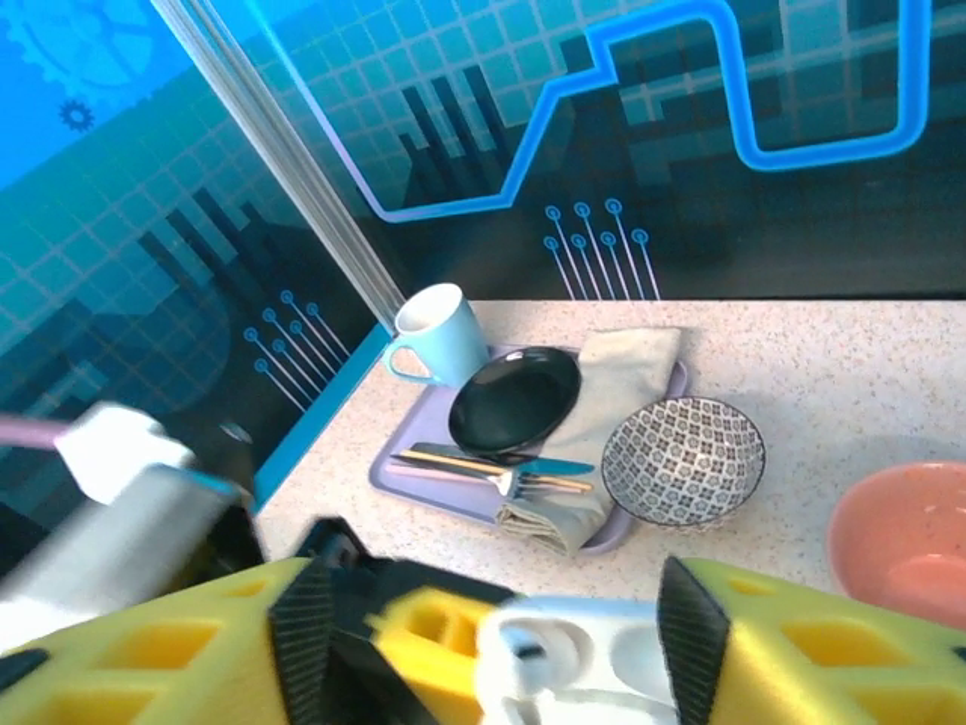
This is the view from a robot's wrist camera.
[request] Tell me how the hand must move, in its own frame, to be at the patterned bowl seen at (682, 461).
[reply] Right by 16.0cm / down by 21.1cm / forward by 33.4cm.
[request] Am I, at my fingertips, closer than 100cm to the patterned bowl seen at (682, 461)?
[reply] Yes.
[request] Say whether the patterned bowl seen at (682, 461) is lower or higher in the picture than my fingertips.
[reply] Higher.
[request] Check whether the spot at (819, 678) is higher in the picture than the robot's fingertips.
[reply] No.
